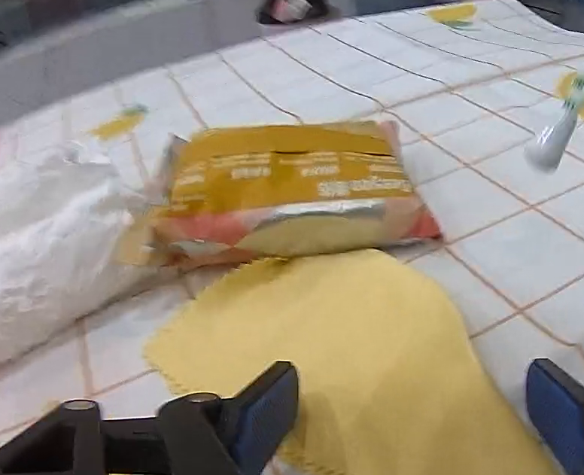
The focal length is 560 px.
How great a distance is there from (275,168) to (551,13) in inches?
84.66

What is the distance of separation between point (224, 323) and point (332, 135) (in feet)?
0.296

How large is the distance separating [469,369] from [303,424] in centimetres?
5.0

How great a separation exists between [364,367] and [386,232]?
2.49 inches

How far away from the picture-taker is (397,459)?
13.6 centimetres

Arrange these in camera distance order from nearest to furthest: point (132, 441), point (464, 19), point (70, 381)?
point (132, 441)
point (70, 381)
point (464, 19)

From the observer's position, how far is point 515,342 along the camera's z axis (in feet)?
0.519

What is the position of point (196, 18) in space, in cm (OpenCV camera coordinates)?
(-29.1, -61.6, 151.7)

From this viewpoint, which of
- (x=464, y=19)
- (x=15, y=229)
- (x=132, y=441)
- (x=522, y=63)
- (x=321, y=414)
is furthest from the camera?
(x=464, y=19)

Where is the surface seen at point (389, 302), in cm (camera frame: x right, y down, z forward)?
(3.2, 2.1, 18.3)

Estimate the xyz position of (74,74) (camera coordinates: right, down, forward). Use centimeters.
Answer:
(-62.8, -44.8, 146.6)

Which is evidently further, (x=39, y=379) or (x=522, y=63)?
(x=522, y=63)

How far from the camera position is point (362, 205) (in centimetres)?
20.8

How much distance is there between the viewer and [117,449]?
0.290 feet

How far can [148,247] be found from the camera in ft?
0.722

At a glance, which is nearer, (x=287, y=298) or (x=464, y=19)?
(x=287, y=298)

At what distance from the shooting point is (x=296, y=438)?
0.492 ft

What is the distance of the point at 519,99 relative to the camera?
0.302 metres

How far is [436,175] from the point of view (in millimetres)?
249

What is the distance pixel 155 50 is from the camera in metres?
1.520

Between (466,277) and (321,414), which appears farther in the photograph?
(466,277)

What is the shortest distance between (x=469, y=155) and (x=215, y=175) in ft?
0.398

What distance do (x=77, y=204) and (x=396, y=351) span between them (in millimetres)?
134
